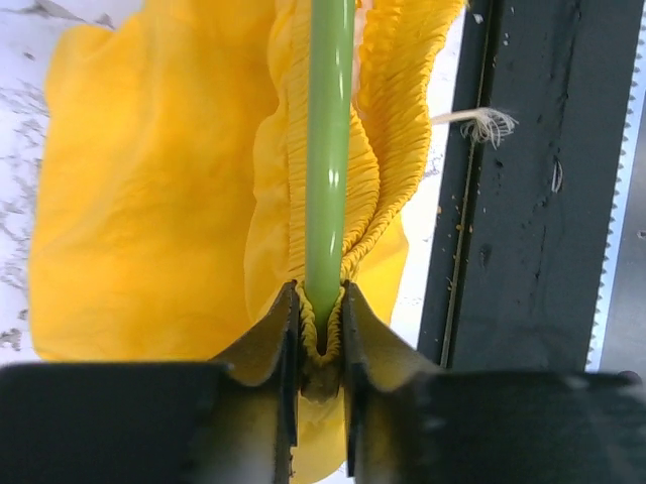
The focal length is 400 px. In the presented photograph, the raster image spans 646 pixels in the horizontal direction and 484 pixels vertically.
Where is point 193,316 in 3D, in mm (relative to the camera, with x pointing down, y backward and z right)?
(48, -258, -89)

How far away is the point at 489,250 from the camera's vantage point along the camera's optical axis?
0.32 meters

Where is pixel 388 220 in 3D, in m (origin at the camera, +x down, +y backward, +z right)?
(-0.009, -0.157, 0.023)

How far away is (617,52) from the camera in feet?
1.02

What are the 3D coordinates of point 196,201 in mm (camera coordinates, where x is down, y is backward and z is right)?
(-28, -266, -89)

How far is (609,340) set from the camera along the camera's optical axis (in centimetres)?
32.8

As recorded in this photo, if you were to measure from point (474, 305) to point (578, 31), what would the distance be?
230 mm

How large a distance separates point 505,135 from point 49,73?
339 millimetres

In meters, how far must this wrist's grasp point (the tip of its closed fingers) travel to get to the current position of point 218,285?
0.13

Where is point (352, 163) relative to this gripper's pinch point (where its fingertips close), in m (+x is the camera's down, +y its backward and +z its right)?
(-0.052, -0.015, 0.012)

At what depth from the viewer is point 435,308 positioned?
322 mm

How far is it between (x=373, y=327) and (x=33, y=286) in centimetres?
25.4

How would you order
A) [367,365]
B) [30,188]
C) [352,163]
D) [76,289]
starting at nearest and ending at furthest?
[367,365], [352,163], [76,289], [30,188]

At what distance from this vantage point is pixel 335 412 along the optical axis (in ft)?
0.41

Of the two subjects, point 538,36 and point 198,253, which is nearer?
point 198,253

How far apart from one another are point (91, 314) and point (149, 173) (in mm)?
98

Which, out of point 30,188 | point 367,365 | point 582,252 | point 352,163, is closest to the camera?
point 367,365

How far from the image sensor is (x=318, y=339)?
0.12 metres

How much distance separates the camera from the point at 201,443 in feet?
0.12

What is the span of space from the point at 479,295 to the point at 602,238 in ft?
0.37

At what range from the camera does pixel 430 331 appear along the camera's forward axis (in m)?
0.32

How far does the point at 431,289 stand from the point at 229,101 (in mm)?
209

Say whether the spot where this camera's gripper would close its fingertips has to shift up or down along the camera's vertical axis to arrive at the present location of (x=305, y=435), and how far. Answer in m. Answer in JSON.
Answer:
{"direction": "down", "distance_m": 0.046}

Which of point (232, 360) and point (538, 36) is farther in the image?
point (538, 36)

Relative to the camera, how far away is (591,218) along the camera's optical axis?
31.8 centimetres

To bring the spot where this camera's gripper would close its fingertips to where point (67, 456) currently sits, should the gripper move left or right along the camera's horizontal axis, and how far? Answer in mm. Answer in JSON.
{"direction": "left", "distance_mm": 19}

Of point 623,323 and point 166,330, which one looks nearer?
point 166,330
